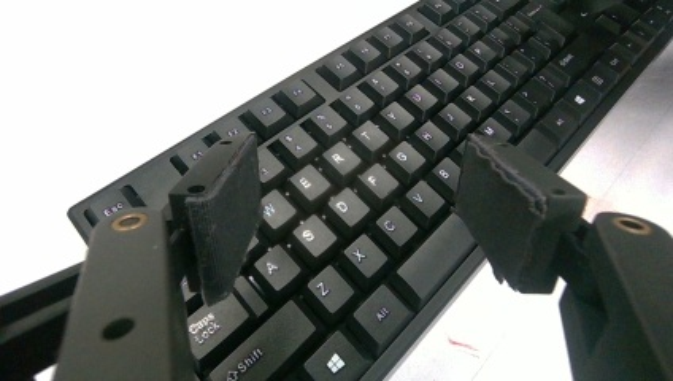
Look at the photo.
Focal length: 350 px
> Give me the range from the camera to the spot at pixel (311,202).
In this image, the depth of the spot at pixel (311,202) is roughly 14.2 cm.
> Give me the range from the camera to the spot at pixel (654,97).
In this image, the depth of the spot at pixel (654,97) is roughly 22.4 cm.
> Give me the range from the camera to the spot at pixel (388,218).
In this image, the depth of the spot at pixel (388,218) is roughly 14.3 cm.
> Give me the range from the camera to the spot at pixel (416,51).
In this image, the depth of the spot at pixel (416,51) is roughly 19.0 cm.
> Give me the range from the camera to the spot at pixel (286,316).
In this image, the depth of the spot at pixel (286,316) is roughly 12.2 cm.
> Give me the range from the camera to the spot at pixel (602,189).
In this image, the depth of the spot at pixel (602,189) is roughly 18.5 cm.
